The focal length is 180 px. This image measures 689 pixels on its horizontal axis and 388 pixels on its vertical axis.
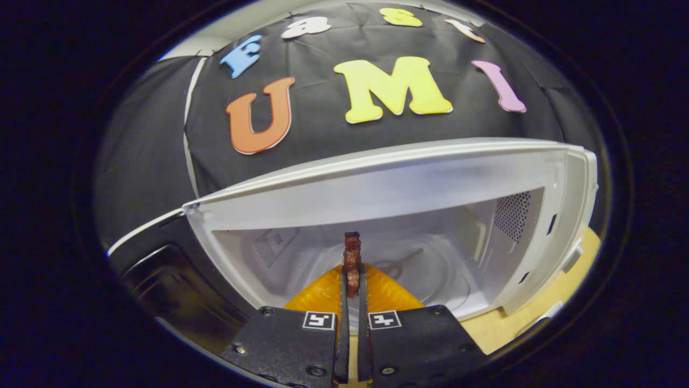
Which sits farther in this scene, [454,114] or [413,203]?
[454,114]

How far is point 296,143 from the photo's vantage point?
0.52 meters

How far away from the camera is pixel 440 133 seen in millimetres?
448

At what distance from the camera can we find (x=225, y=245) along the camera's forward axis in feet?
0.43

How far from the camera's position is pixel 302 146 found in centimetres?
52.1

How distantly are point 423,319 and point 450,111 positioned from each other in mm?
610

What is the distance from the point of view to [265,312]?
0.06 m

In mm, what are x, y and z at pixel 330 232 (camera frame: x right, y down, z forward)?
(-38, 92, 393)

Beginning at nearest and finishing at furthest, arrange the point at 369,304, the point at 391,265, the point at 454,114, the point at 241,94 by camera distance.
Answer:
the point at 369,304, the point at 391,265, the point at 454,114, the point at 241,94

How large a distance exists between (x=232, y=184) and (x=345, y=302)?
67.7 cm

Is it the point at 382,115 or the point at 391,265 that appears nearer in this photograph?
the point at 391,265

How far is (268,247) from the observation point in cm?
21.5

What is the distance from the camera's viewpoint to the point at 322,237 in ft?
1.23

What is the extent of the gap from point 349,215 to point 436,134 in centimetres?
51.3

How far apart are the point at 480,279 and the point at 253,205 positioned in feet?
0.84

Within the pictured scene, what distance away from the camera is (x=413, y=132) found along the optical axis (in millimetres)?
465

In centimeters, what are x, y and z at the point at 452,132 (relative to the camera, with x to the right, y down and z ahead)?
(34.0, -23.7, 43.7)

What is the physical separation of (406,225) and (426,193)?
0.31 m

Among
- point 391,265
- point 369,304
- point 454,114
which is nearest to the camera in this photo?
point 369,304

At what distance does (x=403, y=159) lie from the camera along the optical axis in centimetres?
7.5

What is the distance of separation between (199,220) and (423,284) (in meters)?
0.30

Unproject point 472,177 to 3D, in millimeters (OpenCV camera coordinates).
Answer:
(66, -12, 72)

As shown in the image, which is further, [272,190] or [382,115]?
[382,115]
